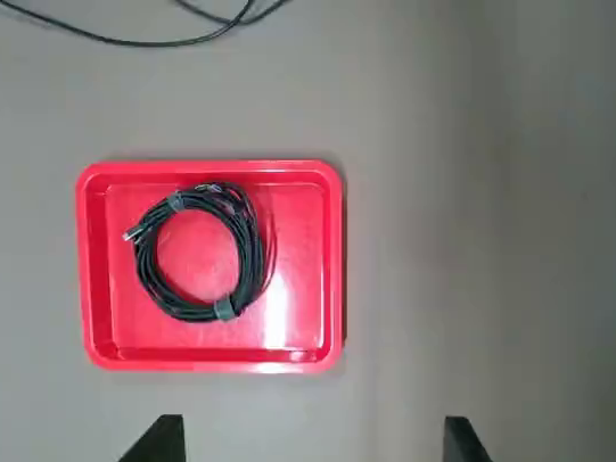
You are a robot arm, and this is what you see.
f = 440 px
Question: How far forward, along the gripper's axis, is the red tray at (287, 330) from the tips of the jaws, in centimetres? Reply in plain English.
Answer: Ignoring sideways offset, the red tray at (287, 330) is ahead of the fingertips along the gripper's pointing direction by 43 cm.

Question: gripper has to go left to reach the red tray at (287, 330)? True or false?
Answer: True.

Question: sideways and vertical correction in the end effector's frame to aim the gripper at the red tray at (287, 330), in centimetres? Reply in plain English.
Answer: The in-plane displacement from the gripper axis to the red tray at (287, 330) amounts to 7 cm to the left and 7 cm down.

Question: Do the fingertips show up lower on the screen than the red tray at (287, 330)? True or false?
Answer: True.

